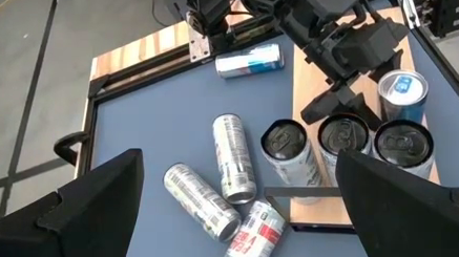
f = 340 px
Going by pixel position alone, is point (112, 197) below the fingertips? yep
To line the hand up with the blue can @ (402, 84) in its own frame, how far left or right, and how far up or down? 224 mm right; 62 mm down
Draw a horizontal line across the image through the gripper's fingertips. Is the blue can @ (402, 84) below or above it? above
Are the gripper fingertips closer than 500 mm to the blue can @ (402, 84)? yep
